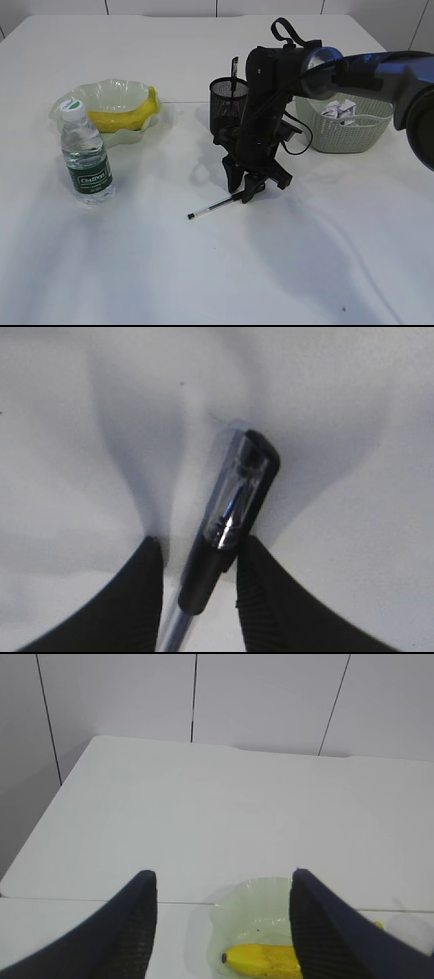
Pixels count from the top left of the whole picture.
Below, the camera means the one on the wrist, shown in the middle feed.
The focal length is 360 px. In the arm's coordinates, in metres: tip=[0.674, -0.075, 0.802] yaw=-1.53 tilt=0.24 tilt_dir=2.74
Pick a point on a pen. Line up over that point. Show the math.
Pen: at (225, 529)
Where the gripper would land: (197, 547)
Gap right in the image: about 0.009 m
Gap up in the image: about 0.014 m
Image right, in the arm's axes = (cos(yaw), sin(yaw)) = (cos(-1.53), sin(-1.53)) = (0.041, -0.999)
Image up, in the arm's axes = (-sin(yaw), cos(yaw)) = (0.999, 0.041)
Move = gap right * image right + gap up * image up = 0.009 * (0.041, -0.999) + 0.014 * (0.999, 0.041) = (0.014, -0.008) m
Target = tip + move = (0.674, -0.075) + (0.014, -0.008) = (0.688, -0.083) m
Distance to move = sqrt(0.014^2 + (-0.008)^2) = 0.016 m
Lined up before the move (within 0.02 m)? 0.016 < 0.02, so yes
